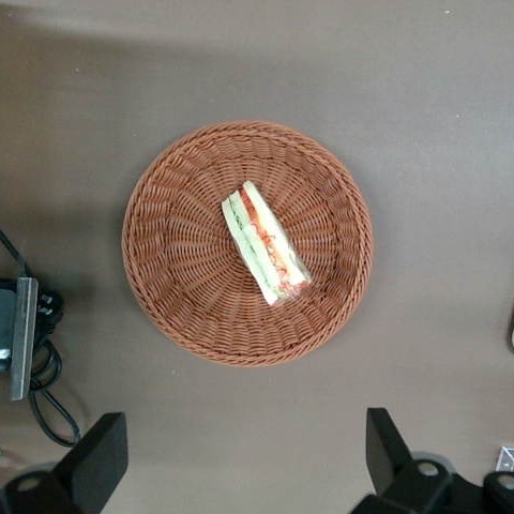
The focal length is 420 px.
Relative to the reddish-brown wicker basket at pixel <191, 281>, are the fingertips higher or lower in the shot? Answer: Lower
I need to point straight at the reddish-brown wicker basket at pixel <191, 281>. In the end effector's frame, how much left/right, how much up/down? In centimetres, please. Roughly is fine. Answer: Left by 13 centimetres, down by 3 centimetres
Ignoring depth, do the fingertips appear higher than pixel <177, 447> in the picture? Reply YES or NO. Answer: YES
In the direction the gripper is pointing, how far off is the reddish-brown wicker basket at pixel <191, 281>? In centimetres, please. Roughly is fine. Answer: 37 centimetres
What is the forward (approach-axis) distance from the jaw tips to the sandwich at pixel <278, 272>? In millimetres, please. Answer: 287 millimetres
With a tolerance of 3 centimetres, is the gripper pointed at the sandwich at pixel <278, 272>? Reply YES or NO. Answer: YES
